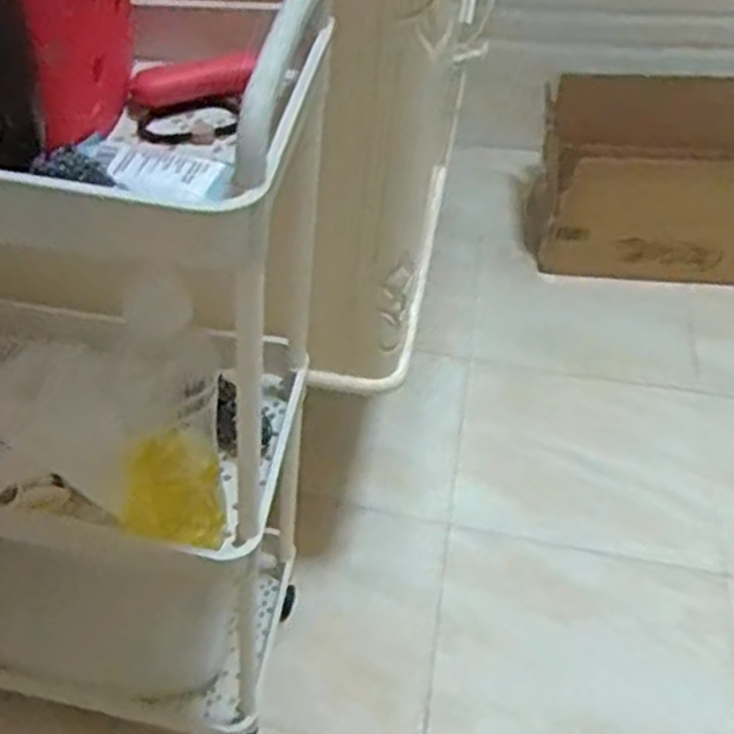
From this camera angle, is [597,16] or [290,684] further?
[597,16]

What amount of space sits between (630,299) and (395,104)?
80.6 cm

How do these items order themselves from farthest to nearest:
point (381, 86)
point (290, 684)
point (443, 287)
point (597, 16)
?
1. point (597, 16)
2. point (443, 287)
3. point (290, 684)
4. point (381, 86)

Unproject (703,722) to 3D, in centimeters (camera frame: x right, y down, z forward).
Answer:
(31.7, 34.7, 89.8)

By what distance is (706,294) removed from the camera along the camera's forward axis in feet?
4.473

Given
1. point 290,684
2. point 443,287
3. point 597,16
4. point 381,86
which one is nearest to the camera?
point 381,86

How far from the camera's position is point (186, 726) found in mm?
795

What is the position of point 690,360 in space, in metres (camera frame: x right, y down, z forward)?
(0.417, -0.002, 1.286)

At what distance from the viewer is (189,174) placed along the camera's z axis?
48.5 cm

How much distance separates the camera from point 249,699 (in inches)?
29.88

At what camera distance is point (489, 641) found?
92.7cm

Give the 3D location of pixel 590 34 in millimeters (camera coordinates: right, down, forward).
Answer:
(317, -491, 1458)

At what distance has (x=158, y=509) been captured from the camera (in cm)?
58.8

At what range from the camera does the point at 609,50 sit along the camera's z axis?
147.3 centimetres

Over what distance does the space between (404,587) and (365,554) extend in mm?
58

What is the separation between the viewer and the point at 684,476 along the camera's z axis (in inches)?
44.63

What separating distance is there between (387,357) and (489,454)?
0.396 metres

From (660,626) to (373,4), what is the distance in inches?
27.49

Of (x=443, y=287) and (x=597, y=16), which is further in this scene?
(x=597, y=16)

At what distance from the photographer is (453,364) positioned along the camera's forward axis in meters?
1.209

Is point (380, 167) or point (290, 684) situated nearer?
point (380, 167)

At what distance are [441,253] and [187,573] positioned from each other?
69.9cm

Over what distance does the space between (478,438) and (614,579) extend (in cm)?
23.1
